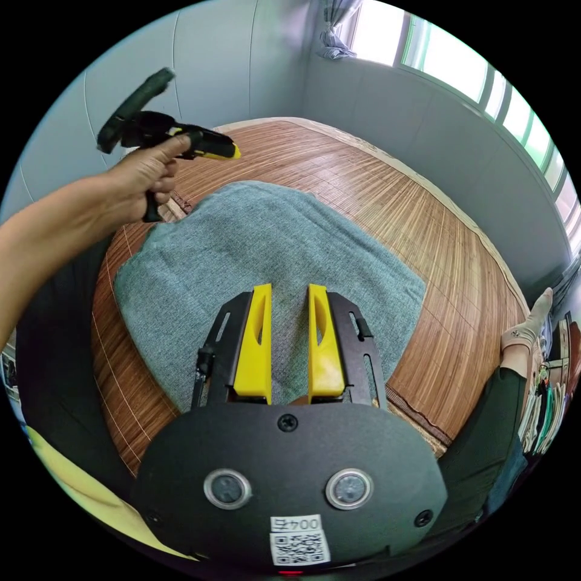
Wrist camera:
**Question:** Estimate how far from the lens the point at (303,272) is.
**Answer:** About 20.1 centimeters

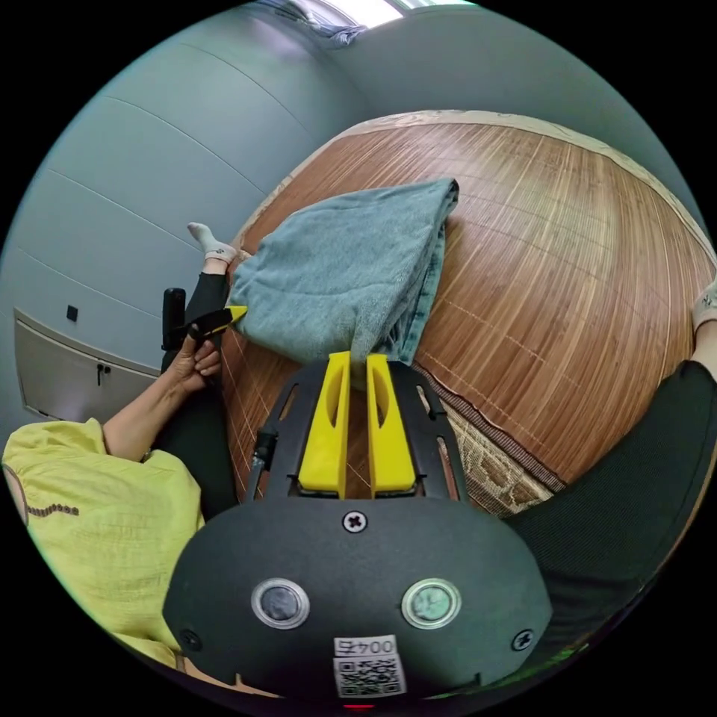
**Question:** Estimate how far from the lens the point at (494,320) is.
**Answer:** About 20.4 centimeters

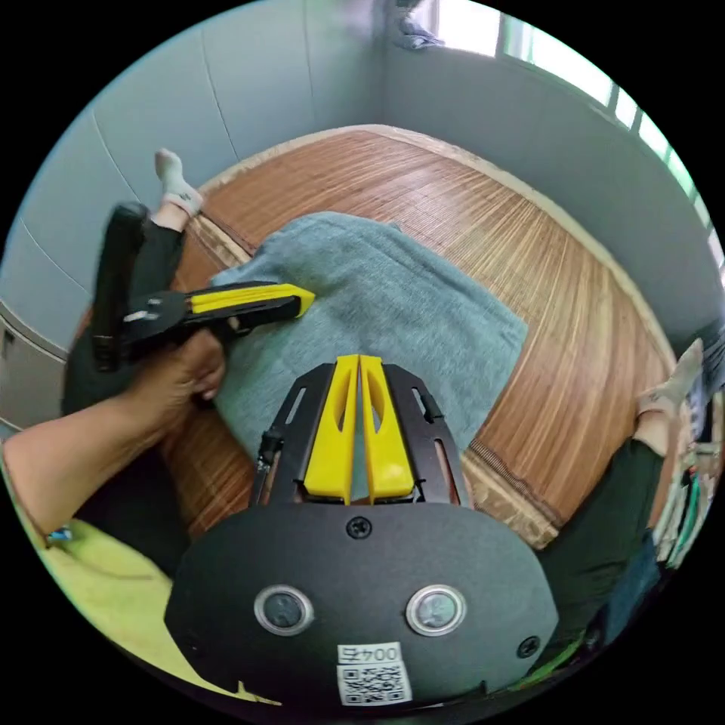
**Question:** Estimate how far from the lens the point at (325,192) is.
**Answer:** About 37.7 centimeters

